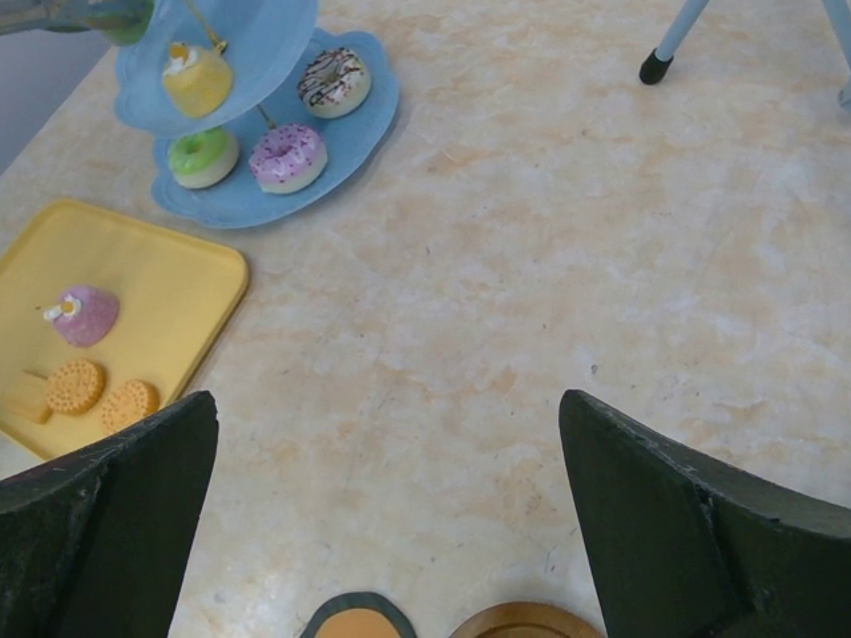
**Which gripper side, right or left, should face the yellow pastry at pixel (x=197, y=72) for a sideways push, as the camera sees it?
[a] right
[b] left**
[b] left

**Suppose a toy car drives from the purple donut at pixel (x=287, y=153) straight to the photo's right side. Does it have to cross the middle of the photo?
[a] yes
[b] no**
[a] yes

**Where, left or right, would the purple donut be in a top-bottom flipped copy of the picture?
[a] right
[b] left**
[b] left

